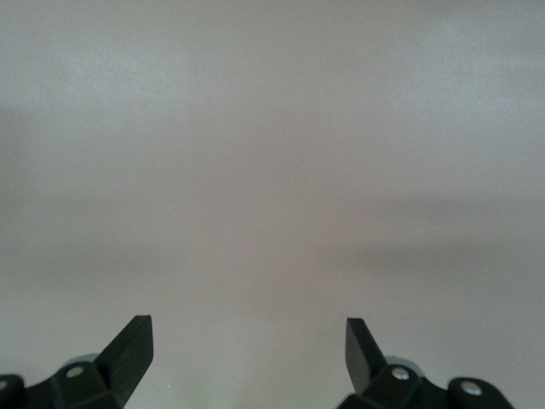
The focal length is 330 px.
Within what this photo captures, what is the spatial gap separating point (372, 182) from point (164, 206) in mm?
321

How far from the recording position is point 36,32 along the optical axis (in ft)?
1.532

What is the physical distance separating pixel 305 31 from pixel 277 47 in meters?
0.044

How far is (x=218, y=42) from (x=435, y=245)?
0.444m

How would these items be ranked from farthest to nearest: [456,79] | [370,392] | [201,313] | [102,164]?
1. [201,313]
2. [102,164]
3. [456,79]
4. [370,392]

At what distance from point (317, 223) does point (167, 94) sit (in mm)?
294

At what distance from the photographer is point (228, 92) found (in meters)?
0.476

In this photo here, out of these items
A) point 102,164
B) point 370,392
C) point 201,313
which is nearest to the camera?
point 370,392

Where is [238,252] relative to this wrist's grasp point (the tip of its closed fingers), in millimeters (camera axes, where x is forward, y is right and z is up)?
(360, -46, -14)

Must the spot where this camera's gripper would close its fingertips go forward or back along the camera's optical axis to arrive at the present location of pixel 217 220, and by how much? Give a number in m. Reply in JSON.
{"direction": "forward", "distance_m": 0.351}

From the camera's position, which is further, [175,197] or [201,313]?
[201,313]

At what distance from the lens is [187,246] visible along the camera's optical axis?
525 millimetres

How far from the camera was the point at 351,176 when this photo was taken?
1.622ft

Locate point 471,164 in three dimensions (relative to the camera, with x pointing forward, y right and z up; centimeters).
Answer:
(48.5, 29.1, 6.1)

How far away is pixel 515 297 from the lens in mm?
523

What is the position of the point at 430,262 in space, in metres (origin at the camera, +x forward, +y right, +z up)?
(0.516, 0.245, -0.088)

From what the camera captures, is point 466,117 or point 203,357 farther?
point 203,357

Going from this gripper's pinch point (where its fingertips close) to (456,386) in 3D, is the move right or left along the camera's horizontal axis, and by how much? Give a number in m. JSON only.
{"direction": "right", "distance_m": 0.065}

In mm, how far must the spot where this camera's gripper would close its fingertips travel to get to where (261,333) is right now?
418

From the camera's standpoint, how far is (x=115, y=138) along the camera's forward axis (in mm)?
495

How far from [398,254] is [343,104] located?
0.802 ft

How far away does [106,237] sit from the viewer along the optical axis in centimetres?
52.7

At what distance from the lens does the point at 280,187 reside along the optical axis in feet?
1.646

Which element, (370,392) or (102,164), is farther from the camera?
(102,164)

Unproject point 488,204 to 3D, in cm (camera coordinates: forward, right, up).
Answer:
(49.5, 32.4, 0.3)

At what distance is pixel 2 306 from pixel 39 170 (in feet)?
0.828

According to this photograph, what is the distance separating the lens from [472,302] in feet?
1.729
